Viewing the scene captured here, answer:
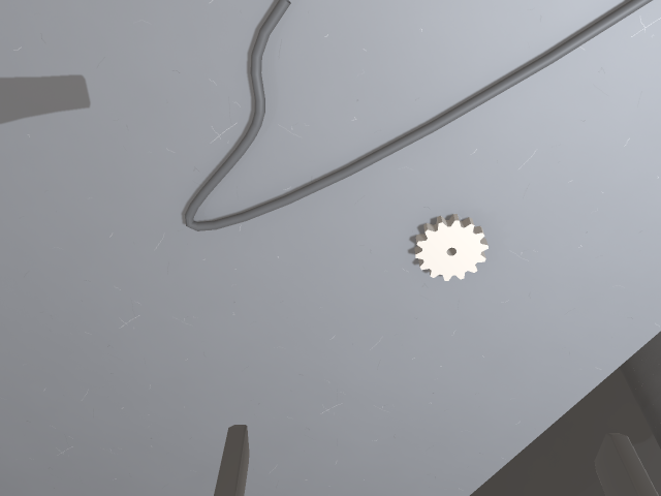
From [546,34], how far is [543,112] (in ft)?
0.144

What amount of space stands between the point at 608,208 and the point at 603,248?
0.030 metres

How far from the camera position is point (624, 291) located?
0.415 meters

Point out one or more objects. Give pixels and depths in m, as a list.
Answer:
- gear (455, 239): 0.388 m

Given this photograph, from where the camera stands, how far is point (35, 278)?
1.416 ft

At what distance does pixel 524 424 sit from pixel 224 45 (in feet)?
1.209

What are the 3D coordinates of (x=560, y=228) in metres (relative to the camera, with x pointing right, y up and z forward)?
(0.149, 0.012, 0.391)

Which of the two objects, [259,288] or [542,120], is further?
[259,288]

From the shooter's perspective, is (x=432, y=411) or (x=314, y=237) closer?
(x=314, y=237)

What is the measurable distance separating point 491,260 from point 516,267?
0.019m

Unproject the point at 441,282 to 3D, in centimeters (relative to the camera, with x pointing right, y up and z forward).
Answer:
(7.7, -2.4, 41.8)

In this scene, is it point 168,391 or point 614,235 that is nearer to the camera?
point 614,235

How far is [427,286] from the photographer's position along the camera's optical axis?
0.420 metres

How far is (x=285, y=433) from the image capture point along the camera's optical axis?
509 millimetres

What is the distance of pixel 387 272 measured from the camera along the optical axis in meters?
0.415

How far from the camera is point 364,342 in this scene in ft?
1.478

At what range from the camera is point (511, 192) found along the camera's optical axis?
37.8cm

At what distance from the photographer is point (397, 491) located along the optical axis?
1.784 ft
